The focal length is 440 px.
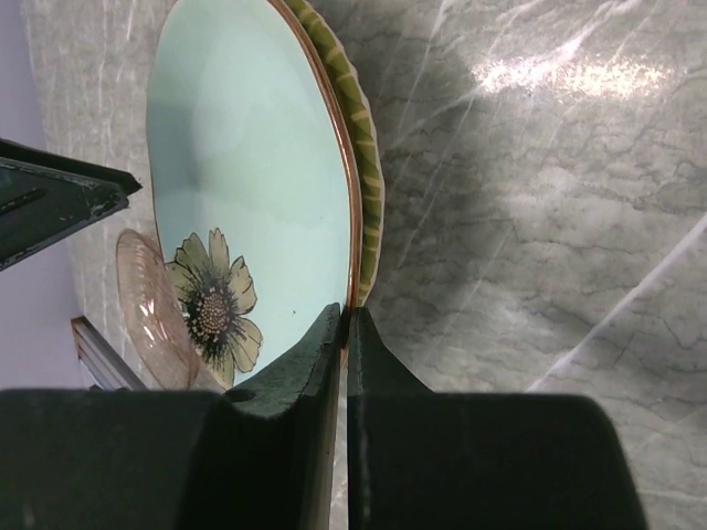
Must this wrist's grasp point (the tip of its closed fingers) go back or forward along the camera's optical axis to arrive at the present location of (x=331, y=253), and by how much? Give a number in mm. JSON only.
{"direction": "forward", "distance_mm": 25}

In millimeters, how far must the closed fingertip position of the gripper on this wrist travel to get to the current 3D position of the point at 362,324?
28

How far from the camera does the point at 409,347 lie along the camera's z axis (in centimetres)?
20.2

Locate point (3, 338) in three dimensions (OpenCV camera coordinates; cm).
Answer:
(-52.3, 11.0, 62.7)

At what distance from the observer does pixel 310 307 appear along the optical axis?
0.630 feet

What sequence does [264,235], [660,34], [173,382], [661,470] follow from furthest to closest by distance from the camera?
[173,382] > [264,235] > [661,470] > [660,34]

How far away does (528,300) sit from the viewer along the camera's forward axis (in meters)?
0.157

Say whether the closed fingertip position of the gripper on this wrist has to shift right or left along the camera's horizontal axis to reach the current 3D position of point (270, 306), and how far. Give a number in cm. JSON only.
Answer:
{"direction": "left", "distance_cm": 4.1}

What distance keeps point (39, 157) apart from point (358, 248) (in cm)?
23.8

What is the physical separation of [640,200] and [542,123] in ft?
0.124

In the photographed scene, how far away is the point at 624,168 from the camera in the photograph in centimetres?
12.7

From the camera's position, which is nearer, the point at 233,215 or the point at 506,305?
the point at 506,305

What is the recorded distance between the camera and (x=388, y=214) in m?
0.192

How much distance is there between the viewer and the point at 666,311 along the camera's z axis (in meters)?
0.127

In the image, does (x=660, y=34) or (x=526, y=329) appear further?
(x=526, y=329)

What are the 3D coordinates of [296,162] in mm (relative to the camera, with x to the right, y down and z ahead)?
(-28, -43, 186)

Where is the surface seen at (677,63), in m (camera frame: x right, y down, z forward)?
(0.083, -0.052, 0.113)

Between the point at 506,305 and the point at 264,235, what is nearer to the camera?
the point at 506,305

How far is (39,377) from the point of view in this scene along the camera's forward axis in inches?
26.81

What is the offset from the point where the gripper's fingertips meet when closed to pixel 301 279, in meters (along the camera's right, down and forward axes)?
(-0.022, -0.011, 0.048)

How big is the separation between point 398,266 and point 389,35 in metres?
0.095

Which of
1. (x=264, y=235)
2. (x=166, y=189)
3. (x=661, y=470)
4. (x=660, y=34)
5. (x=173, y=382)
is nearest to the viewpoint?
(x=660, y=34)

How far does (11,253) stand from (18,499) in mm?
235

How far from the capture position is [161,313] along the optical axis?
0.404 m

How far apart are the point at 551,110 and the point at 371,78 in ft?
0.254

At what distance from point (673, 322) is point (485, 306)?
6.1cm

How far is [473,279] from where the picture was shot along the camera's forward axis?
0.170 meters
